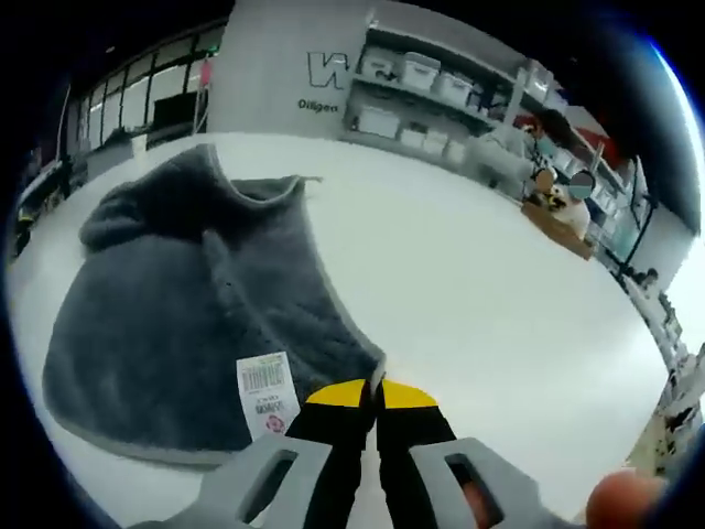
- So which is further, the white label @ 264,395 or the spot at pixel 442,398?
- the spot at pixel 442,398
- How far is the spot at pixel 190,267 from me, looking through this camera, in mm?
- approx. 161 millimetres
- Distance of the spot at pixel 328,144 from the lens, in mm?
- approx. 808 millimetres
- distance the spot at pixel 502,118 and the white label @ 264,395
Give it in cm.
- approx. 310.8 centimetres
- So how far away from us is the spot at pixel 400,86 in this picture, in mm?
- approx. 1440 millimetres
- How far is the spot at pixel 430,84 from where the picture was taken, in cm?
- approx. 142.8 centimetres
